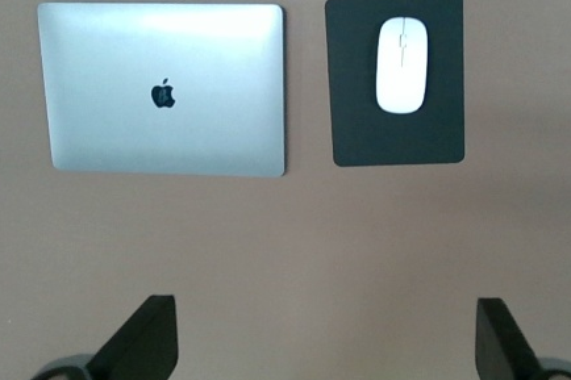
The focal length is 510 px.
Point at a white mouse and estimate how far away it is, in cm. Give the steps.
Position in the image: (401, 44)
Edges: (401, 17), (401, 113)
Apparent size = 113 - 17 = 96 px
Real size ~ 11.4 cm
Distance = focal length * real size / apparent size = 510 * 11.4 / 96 = 60.6 cm
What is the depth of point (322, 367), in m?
0.699
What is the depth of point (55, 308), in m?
0.699
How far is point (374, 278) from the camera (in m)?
0.672
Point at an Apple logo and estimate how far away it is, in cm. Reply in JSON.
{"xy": [162, 94], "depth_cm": 62.8}
